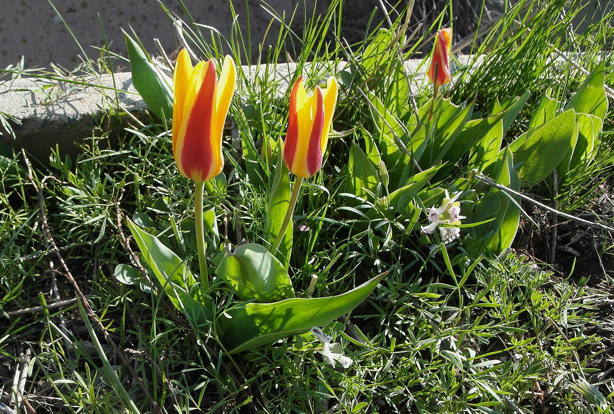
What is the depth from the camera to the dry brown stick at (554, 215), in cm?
57.1
